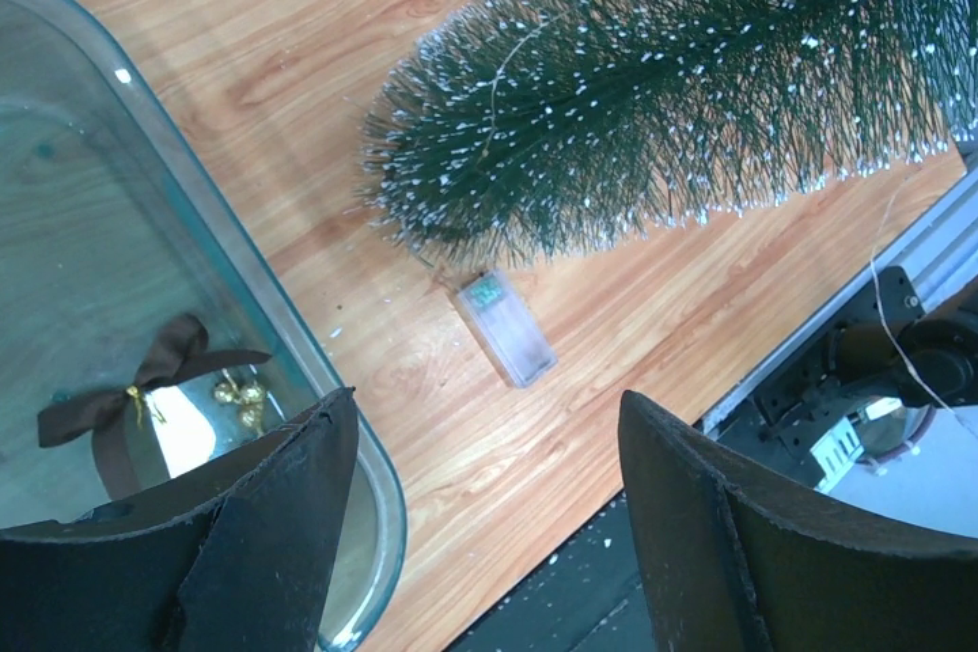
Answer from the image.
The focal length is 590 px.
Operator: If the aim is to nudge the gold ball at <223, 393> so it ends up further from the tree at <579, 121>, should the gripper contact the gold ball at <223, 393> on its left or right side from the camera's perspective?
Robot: right
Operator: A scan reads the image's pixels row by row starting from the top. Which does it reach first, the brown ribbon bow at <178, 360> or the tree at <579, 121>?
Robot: the tree
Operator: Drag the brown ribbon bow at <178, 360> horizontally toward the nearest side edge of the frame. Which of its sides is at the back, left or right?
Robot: right
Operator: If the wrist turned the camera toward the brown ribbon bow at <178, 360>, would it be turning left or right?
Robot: left
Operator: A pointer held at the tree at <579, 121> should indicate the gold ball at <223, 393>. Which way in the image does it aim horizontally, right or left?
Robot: left
